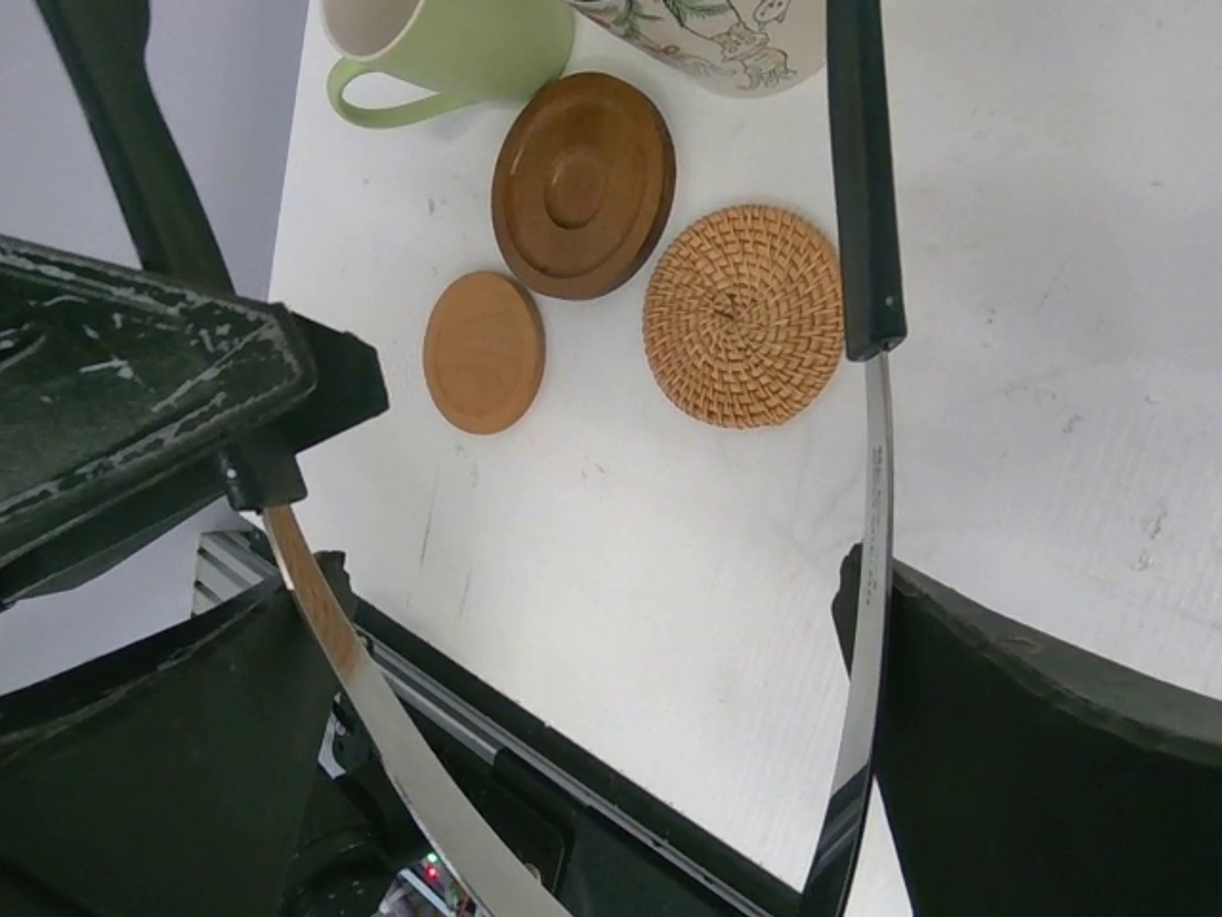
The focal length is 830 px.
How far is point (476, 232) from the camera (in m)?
0.46
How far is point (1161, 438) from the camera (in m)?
0.28
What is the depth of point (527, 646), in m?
0.46
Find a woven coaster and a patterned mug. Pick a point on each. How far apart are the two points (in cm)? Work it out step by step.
Woven coaster: pixel (743, 297), depth ≈ 36.0 cm
Patterned mug: pixel (737, 42), depth ≈ 30.7 cm
Gap in the image plane ≈ 8.5 cm
Depth gap = 36.0 − 30.7 = 5.3 cm
Total distance = √(gap in the image plane² + depth gap²) = √(8.5² + 5.3²) = 10.0 cm
